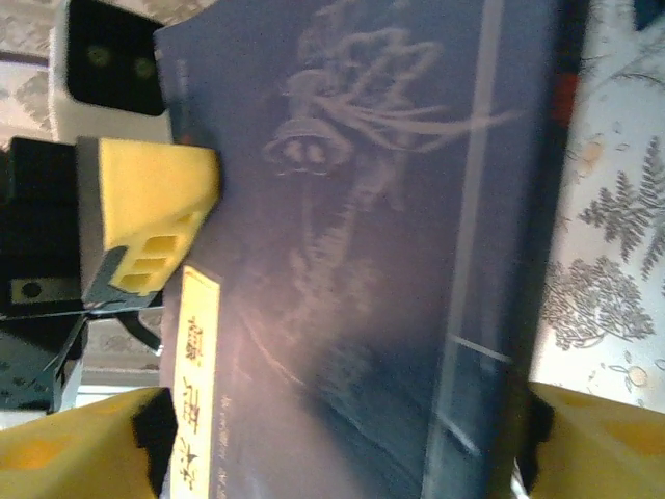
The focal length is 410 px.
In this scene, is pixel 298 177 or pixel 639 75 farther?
pixel 639 75

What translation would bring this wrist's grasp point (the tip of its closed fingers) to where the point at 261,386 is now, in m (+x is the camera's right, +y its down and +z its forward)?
(-0.020, -0.001, 0.008)

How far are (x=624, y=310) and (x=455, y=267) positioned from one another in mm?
189

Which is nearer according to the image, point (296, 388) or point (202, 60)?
point (296, 388)

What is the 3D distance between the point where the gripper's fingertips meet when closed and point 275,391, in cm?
1.6

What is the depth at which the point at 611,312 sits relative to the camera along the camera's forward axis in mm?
206

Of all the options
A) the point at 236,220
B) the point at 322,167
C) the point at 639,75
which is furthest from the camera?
the point at 639,75

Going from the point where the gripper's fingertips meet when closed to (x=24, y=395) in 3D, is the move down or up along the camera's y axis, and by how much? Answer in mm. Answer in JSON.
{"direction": "down", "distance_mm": 49}

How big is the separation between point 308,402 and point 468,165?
2.37 inches

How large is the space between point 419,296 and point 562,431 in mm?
38

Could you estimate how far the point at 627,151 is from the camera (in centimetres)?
20.7

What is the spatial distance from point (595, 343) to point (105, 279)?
0.23m

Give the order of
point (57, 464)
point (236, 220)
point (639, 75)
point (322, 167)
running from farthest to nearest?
point (639, 75), point (236, 220), point (322, 167), point (57, 464)

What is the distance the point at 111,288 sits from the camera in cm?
13.2

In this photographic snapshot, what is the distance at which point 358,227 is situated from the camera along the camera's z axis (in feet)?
0.25

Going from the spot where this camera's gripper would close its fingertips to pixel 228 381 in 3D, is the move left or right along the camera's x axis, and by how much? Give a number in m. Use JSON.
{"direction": "left", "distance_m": 0.032}

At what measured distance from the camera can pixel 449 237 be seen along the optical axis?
6.1 cm

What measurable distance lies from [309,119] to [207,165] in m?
0.04

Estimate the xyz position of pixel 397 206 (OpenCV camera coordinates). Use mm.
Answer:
(10, -7, 69)

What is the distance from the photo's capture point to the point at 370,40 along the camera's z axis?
0.07 meters

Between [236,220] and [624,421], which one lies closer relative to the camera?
[624,421]

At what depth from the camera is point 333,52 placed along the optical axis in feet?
0.26

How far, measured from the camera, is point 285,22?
0.09 meters

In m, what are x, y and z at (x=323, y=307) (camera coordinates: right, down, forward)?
(-0.002, 0.012, 0.083)

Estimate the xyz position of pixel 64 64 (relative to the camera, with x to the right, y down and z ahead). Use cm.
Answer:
(-10.5, -7.2, 15.6)

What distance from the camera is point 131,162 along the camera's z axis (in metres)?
0.11

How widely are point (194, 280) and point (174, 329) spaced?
0.081ft
